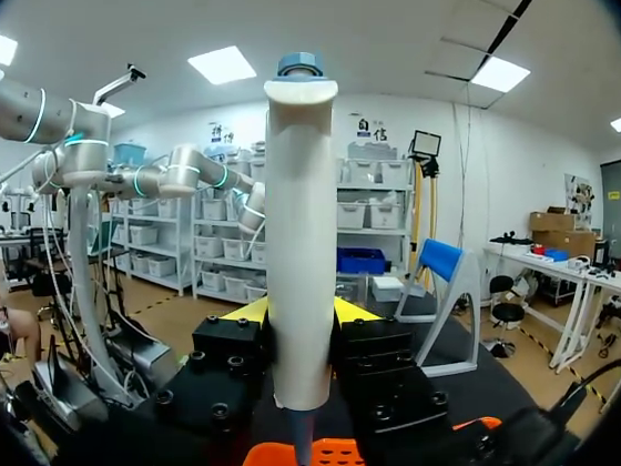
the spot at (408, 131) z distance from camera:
2.50 metres.
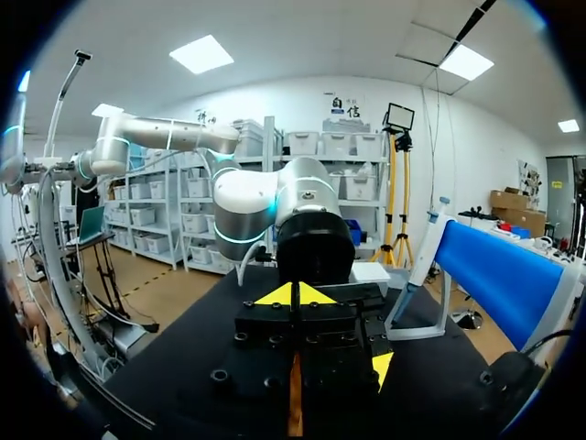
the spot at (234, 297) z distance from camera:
0.50 metres.
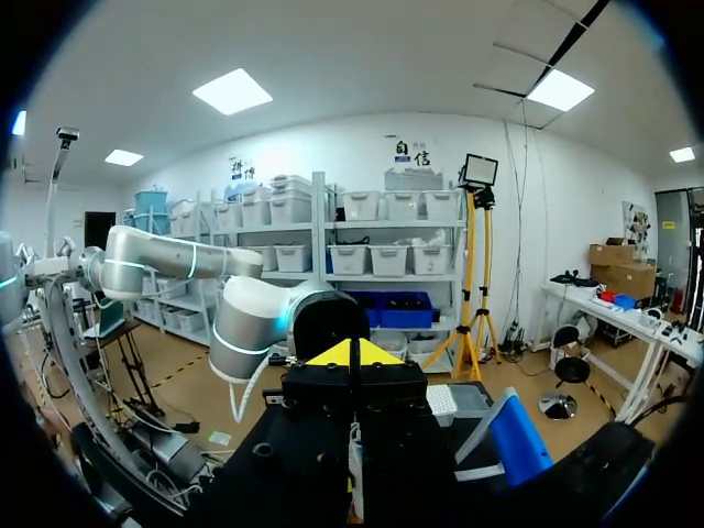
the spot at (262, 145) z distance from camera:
2.43 metres.
